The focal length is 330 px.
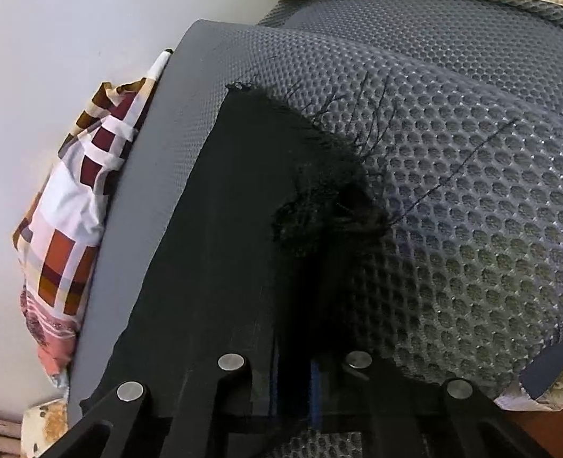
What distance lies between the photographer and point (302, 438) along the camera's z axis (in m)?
0.112

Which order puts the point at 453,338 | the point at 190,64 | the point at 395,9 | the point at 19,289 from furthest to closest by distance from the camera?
the point at 19,289
the point at 190,64
the point at 395,9
the point at 453,338

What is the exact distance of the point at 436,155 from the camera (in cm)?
10.0

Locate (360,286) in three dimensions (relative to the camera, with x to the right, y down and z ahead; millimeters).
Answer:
(27, 20, 109)

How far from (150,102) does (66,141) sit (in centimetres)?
23.3

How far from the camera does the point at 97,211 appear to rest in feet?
1.712

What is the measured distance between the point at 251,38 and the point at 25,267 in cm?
69.9

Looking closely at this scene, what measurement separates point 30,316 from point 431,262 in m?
0.862

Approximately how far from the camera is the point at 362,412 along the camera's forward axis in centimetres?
6.7

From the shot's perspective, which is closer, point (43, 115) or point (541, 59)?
point (541, 59)

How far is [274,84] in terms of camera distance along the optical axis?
183mm

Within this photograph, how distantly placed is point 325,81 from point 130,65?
568 millimetres

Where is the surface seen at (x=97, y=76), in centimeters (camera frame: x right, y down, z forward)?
(-36.7, -29.5, 52.7)

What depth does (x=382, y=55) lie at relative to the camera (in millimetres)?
129

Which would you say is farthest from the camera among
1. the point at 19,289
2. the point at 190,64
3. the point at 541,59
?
the point at 19,289

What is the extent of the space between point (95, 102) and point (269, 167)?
57.1 cm

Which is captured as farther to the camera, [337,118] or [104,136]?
[104,136]

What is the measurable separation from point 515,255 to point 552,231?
0.013 meters

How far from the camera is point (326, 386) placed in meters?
0.075

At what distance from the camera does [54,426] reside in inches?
30.77

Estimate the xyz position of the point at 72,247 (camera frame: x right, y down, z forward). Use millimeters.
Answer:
(-385, 38, 518)

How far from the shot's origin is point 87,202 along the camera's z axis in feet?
1.699
